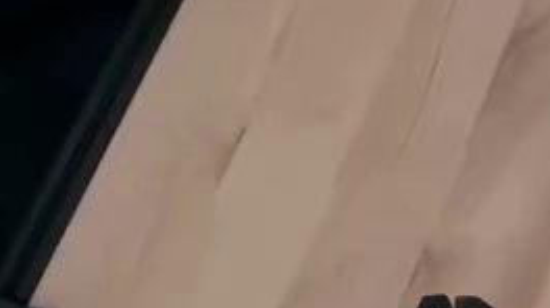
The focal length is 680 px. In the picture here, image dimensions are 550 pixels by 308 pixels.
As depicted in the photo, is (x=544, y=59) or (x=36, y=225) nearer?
(x=544, y=59)

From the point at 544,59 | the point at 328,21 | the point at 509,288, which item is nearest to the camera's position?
the point at 509,288

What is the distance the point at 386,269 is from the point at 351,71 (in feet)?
0.298

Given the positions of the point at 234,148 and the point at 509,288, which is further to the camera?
the point at 234,148

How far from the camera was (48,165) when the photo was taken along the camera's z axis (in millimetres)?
329

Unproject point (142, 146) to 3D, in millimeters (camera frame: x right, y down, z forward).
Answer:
(-58, -2, 321)

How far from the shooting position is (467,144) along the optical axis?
0.281 m

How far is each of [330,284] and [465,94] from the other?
0.101m

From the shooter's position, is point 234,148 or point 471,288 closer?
point 471,288

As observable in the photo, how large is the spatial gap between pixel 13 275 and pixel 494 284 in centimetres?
21.0

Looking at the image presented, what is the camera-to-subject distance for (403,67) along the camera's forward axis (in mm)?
299

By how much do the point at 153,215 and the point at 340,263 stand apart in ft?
0.285

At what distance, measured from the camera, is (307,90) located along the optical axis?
0.308m

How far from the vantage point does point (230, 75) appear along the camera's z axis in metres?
0.320

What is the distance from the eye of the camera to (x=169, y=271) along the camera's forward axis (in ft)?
0.981

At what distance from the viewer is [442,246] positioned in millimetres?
271

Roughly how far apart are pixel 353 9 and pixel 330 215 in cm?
9.7

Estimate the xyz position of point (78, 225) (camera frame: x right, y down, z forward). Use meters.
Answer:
(-0.085, 0.033, 0.317)

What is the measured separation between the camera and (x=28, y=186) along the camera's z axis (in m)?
0.329

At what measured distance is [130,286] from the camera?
11.88 inches

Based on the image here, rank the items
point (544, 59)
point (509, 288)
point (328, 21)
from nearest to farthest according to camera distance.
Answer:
point (509, 288) → point (544, 59) → point (328, 21)

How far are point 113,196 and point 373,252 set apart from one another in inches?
4.74

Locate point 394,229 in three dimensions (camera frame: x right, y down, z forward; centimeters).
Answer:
(5.1, 3.2, 27.8)
